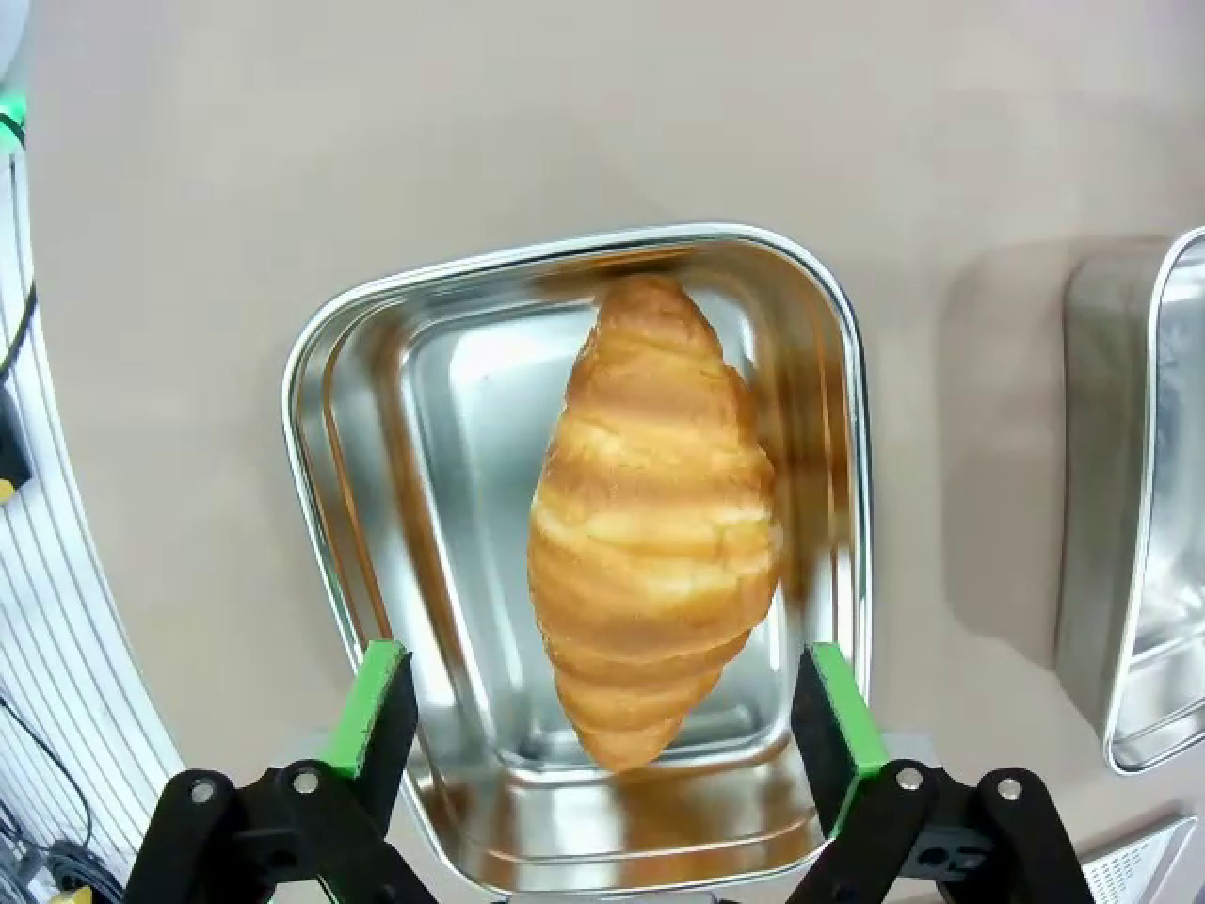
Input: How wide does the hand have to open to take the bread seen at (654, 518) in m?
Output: around 0.065m
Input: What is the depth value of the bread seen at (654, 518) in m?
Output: around 0.160m
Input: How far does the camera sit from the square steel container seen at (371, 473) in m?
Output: around 0.172m
